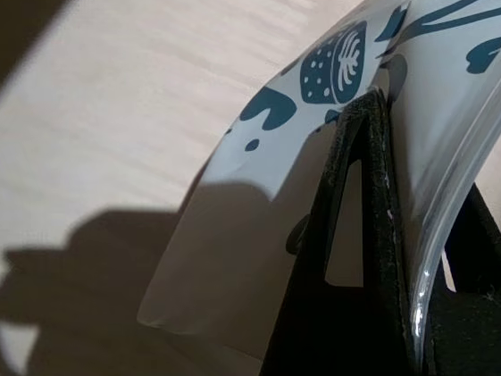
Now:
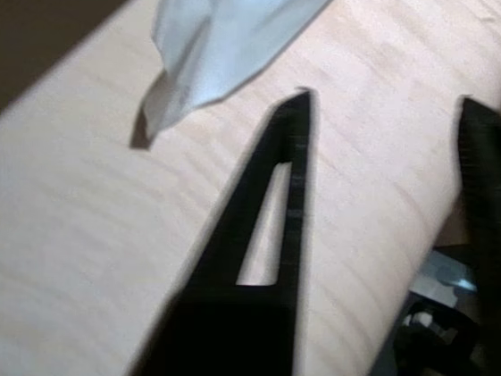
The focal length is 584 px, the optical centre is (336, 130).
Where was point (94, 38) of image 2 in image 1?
out of view
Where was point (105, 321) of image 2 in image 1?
out of view
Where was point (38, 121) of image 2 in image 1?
out of view
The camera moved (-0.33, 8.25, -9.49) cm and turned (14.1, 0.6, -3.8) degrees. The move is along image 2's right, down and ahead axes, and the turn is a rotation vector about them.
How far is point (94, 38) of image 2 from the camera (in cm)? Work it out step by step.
Match in image 1: out of view, so can't triangulate
Depth ≈ 28.9 cm
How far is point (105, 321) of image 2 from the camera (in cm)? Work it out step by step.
Match in image 1: out of view, so can't triangulate
Depth ≈ 24.3 cm
